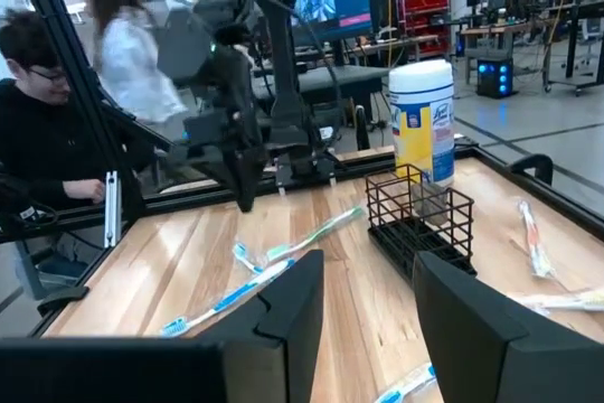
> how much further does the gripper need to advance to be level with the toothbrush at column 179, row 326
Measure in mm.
Approximately 253 millimetres.
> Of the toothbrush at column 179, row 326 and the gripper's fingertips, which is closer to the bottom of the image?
The toothbrush at column 179, row 326 is nearer the bottom of the image than the gripper's fingertips.
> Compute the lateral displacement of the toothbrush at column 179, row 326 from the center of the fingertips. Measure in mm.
Roughly 197 millimetres to the left.
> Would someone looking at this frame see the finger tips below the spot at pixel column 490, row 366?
No.
